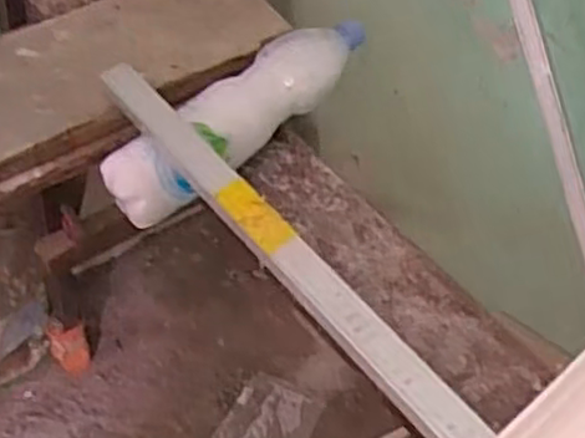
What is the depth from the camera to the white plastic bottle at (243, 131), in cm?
91.7
